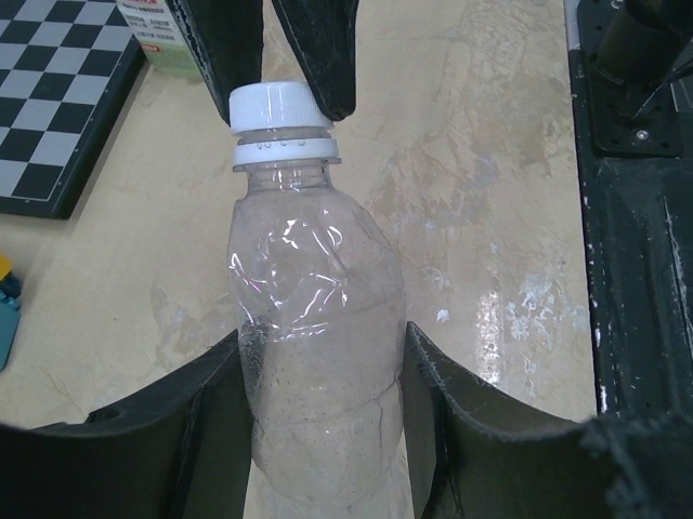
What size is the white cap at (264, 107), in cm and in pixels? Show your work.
True size ≈ 2.4 cm
Edge pixels: (230, 109), (316, 104)
Apparent size = √((316 - 230)² + (109 - 104)²) = 86 px
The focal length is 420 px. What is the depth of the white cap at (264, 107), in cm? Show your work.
Depth = focal length × true size / apparent size = 420 × 2.4 / 86 = 11.7 cm
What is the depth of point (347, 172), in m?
0.372
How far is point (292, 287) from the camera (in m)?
0.108
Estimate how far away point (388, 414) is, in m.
0.117
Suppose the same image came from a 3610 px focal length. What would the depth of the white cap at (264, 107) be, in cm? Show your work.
Depth = focal length × true size / apparent size = 3610 × 2.4 / 86 = 100.7 cm
